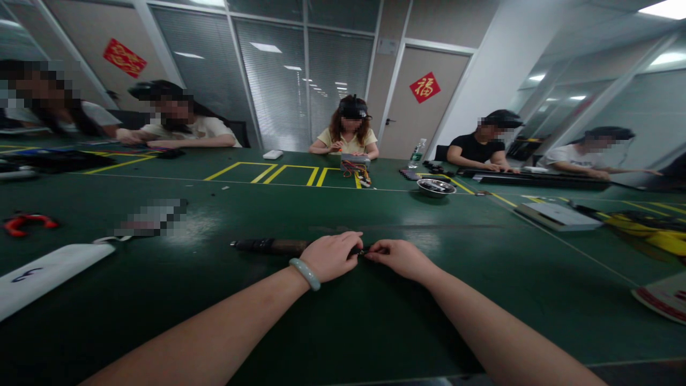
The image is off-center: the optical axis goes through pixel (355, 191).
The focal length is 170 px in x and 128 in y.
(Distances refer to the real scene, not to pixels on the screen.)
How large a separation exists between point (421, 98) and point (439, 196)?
8.233 feet

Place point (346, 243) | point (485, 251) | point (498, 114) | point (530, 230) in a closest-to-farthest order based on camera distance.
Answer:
point (346, 243) < point (485, 251) < point (530, 230) < point (498, 114)

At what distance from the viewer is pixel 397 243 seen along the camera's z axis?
1.083 feet

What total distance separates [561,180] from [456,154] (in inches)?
24.58

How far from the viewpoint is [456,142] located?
4.539 feet

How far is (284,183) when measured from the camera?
697 millimetres

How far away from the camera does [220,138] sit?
107.4 cm

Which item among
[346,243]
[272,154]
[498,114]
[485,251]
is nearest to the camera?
[346,243]

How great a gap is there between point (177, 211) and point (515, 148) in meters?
8.496

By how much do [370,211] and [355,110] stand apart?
83.8 cm

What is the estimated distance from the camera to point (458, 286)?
25.7cm

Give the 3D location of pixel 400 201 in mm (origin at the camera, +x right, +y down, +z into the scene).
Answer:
(175, 49, 638)

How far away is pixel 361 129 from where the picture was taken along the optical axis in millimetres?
1105

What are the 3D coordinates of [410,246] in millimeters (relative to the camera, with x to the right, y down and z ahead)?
(107, 142, 322)

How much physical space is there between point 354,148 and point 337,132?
194 mm

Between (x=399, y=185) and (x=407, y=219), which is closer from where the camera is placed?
(x=407, y=219)

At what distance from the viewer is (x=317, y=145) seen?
1.242 m

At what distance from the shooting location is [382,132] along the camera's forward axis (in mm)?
2809

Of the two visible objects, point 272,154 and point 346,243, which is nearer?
point 346,243

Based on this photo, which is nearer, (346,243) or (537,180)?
(346,243)

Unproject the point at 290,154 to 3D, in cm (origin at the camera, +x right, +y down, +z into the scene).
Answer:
(-45.0, -34.5, 115.8)

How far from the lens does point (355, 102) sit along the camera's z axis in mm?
956

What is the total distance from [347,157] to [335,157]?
39.2 cm
